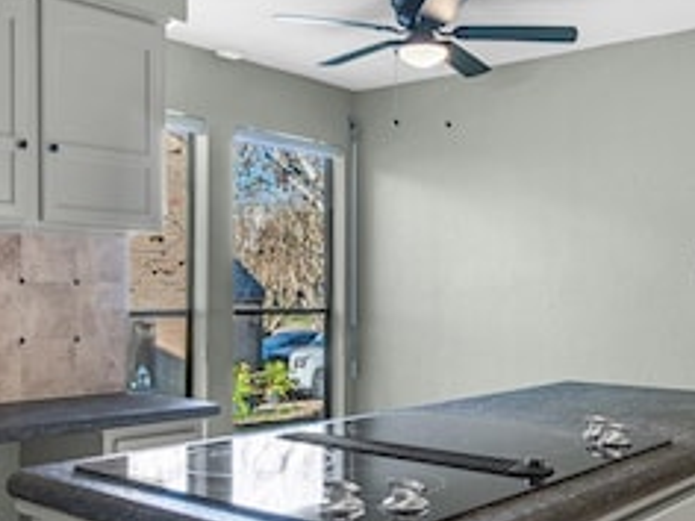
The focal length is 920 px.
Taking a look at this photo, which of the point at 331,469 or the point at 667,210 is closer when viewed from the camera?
the point at 331,469

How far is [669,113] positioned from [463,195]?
1.42 metres

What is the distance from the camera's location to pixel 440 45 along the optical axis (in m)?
3.92

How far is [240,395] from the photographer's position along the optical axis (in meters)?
5.46

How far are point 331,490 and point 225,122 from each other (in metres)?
4.26

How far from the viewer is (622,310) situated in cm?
511

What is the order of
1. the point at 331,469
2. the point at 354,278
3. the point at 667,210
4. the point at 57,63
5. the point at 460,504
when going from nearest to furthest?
the point at 460,504, the point at 331,469, the point at 57,63, the point at 667,210, the point at 354,278

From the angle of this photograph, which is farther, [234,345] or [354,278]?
[354,278]

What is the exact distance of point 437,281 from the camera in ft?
19.6

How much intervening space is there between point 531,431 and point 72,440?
7.14 ft

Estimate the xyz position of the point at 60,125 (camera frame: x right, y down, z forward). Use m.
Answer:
(-1.02, -0.48, 3.44)

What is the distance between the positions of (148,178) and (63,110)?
1.42 feet

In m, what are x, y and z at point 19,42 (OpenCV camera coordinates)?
(-1.12, -0.75, 3.31)

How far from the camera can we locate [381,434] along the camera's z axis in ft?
6.09

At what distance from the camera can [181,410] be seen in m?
3.63

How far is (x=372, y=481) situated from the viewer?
1.43 metres

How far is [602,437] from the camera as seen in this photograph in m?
1.66

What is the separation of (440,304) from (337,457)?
14.4 ft

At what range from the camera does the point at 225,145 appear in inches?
212

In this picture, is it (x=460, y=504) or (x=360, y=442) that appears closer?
(x=460, y=504)

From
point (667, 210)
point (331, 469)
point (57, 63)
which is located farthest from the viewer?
point (667, 210)

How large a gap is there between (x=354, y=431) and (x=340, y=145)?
452 centimetres

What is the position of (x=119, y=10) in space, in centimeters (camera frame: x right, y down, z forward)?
(-85, -94, 361)
